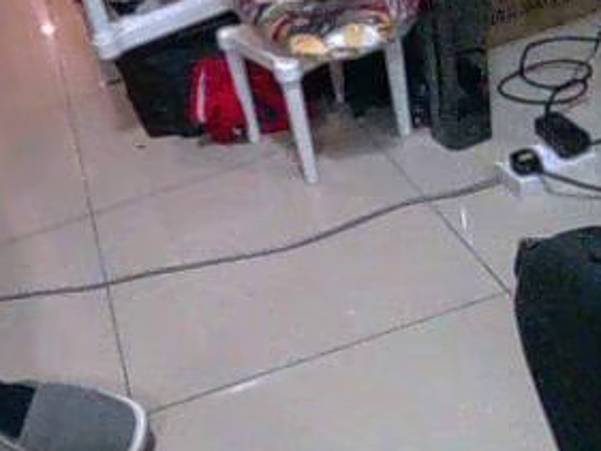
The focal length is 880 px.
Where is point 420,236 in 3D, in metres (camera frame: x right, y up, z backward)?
(0.177, -0.015, -1.353)

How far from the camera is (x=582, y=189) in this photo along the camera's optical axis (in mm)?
1371

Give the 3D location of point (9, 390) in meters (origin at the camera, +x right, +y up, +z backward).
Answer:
(-0.379, -0.216, -1.107)

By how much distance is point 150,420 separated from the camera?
1.169m

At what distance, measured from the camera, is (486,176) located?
1436mm

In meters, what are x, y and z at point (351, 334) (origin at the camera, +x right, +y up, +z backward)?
(0.068, -0.149, -1.226)

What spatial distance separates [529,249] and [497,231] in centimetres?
125.1

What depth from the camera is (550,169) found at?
137.4 centimetres

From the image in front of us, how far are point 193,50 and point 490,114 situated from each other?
1.761 ft

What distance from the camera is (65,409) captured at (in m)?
1.094

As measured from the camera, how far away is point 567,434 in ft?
0.317

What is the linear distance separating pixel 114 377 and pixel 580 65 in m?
0.997

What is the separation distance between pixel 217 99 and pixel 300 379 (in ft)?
2.000

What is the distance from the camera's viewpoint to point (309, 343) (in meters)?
1.225

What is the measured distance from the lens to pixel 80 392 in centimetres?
112.0

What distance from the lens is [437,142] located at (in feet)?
5.025
